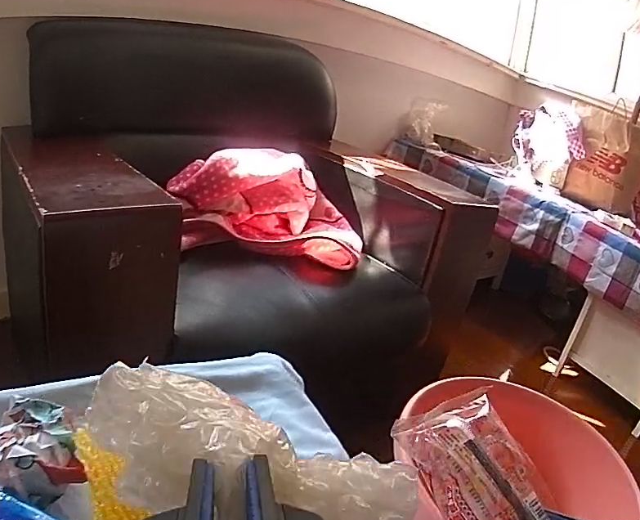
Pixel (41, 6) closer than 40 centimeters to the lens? no
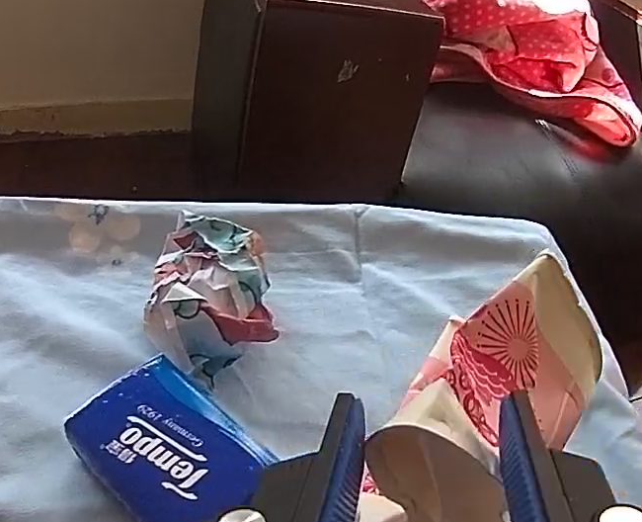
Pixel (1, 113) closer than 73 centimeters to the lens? no
